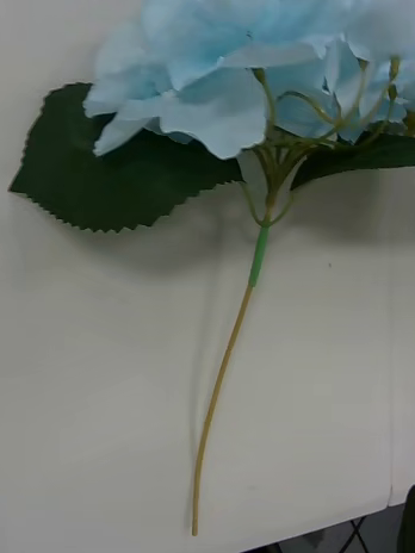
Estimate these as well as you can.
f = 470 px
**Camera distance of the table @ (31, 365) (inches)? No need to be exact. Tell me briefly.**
From where the picture was taken, the table @ (31, 365) is about 9 inches away.

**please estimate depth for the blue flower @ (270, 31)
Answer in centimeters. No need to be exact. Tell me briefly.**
From the lens, the blue flower @ (270, 31) is about 17 centimeters away.

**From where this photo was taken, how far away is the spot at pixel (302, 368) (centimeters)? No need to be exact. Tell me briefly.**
Relative to the camera, the spot at pixel (302, 368) sits at a depth of 27 centimeters.

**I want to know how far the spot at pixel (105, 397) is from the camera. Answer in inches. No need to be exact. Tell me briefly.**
From the lens, the spot at pixel (105, 397) is about 9 inches away.

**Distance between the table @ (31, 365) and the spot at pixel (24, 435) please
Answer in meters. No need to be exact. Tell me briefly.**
Measured point to point, the table @ (31, 365) and the spot at pixel (24, 435) are 0.04 meters apart.

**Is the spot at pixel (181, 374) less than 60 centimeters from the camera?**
Yes

